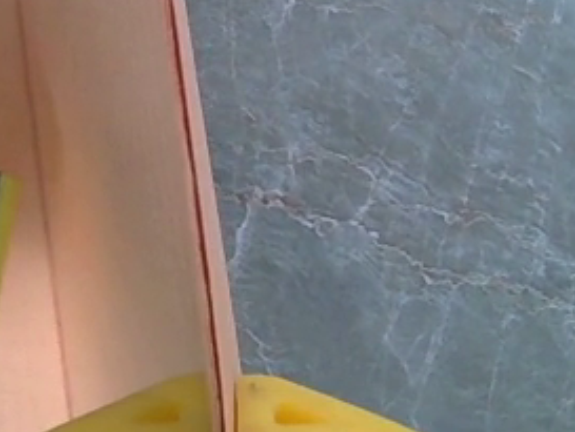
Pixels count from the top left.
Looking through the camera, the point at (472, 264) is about 261 mm away.
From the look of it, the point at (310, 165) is 236 mm from the camera.
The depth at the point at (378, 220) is 246 mm.
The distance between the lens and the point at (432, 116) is 256 mm.
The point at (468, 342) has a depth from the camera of 259 mm.
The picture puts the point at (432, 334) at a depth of 253 mm.
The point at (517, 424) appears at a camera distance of 267 mm.
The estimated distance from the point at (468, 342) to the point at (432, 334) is 13 mm.
